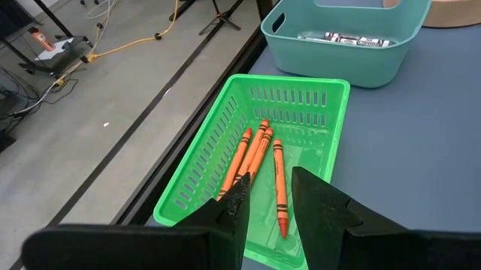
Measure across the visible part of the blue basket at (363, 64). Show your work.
Actual size ≈ 13.3 cm
Edge pixels: (268, 43), (409, 43)
Apparent size = 409 - 268 = 141 px
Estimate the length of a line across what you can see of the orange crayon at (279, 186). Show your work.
Actual size ≈ 9.1 cm
Edge pixels: (276, 139), (284, 237)
Apparent size = √((284 - 276)² + (237 - 139)²) = 98 px
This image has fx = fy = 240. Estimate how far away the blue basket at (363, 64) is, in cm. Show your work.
Distance from the camera = focal length × actual size / apparent size = 240 × 13.3 / 141 = 22.6 cm
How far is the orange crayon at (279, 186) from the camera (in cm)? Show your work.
Distance from the camera = focal length × actual size / apparent size = 240 × 9.1 / 98 = 22.3 cm
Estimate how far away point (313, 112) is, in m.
0.232
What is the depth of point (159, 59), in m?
2.052
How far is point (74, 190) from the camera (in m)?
1.430
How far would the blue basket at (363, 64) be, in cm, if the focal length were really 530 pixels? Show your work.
Distance from the camera = focal length × actual size / apparent size = 530 × 13.3 / 141 = 50.0 cm
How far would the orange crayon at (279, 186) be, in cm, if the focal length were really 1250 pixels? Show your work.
Distance from the camera = focal length × actual size / apparent size = 1250 × 9.1 / 98 = 116.1 cm
